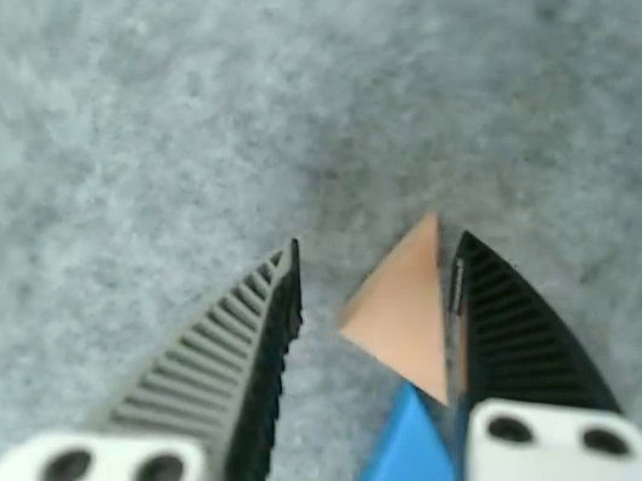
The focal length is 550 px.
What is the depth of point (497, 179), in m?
0.133
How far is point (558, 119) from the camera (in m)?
0.132
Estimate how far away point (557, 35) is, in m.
0.128
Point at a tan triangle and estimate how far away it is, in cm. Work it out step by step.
Pixel: (401, 310)
Opposite edges: (340, 312), (442, 308)
Apparent span = sqrt((442 - 340)^2 + (312 - 308)^2) = 102 px
Physical span: about 2.5 cm
Depth = focal length * physical span / apparent span = 550 * 2.5 / 102 = 13.5 cm
